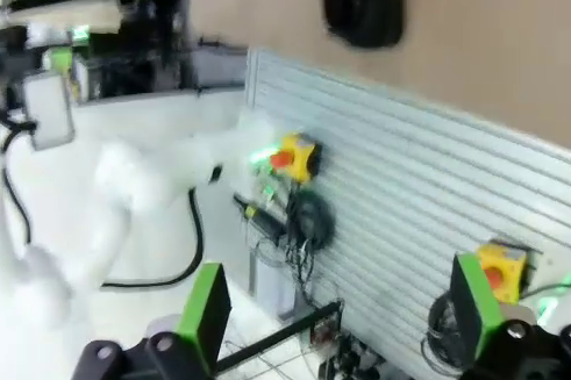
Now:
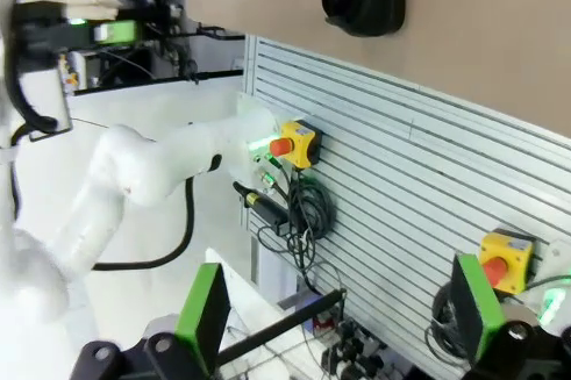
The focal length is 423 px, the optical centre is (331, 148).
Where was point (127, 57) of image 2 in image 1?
[128, 71]
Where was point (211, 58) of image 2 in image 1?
[212, 73]
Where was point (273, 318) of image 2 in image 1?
[271, 330]
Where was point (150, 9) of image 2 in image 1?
[153, 23]
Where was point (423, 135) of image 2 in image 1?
[421, 149]
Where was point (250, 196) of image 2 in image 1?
[250, 208]
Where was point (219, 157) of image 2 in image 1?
[219, 169]
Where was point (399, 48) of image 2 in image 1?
[399, 61]
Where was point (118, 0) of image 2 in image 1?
[120, 13]
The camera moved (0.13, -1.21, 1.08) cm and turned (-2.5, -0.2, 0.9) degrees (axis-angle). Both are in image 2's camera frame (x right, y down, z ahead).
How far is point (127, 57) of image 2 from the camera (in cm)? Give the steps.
Same point in image 1: (128, 71)
Lens distortion: too large to triangulate
Estimated depth ≈ 318.6 cm
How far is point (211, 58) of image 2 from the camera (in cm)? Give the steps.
Same point in image 1: (212, 73)
Lens distortion: too large to triangulate
Estimated depth ≈ 264.7 cm
